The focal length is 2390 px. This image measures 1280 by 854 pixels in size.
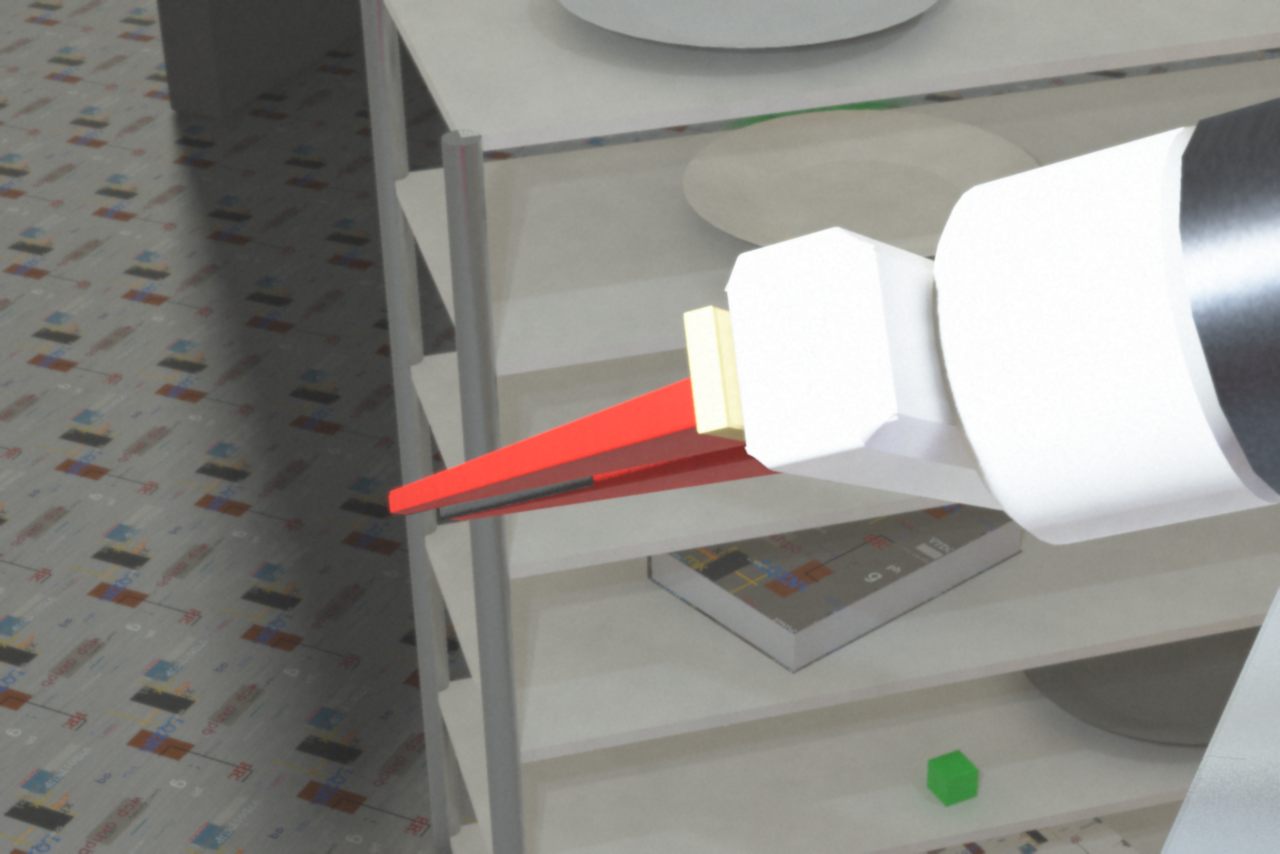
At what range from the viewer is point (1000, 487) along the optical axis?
0.368 meters

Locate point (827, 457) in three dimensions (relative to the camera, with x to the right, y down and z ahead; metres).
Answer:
(0.028, 0.005, 0.356)

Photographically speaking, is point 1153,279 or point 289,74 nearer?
point 1153,279

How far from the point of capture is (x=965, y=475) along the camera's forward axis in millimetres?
386

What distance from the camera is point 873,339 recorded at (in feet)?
1.161

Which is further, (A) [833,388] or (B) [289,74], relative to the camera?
(B) [289,74]

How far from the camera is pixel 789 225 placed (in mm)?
1437

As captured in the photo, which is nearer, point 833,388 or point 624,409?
point 833,388

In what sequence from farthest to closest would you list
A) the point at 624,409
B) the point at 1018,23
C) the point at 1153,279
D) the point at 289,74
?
the point at 289,74, the point at 1018,23, the point at 624,409, the point at 1153,279

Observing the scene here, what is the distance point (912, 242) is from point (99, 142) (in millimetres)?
1775

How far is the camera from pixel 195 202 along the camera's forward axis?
9.191ft

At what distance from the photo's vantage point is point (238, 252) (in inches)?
105.61

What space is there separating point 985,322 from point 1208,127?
44mm

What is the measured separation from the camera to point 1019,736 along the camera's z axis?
165.8 centimetres

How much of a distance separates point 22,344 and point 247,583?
0.549 meters

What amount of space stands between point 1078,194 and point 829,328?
0.144ft

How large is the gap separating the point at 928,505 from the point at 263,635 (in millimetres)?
790

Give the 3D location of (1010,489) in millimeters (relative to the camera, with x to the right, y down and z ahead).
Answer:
(57, 10, 367)

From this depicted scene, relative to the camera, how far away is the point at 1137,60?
132.1cm

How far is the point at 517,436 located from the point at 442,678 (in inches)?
11.17

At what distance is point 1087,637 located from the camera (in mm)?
1528

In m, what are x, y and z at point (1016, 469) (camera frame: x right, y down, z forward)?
(0.057, 0.006, 0.365)

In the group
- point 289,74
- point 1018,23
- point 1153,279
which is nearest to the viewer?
point 1153,279
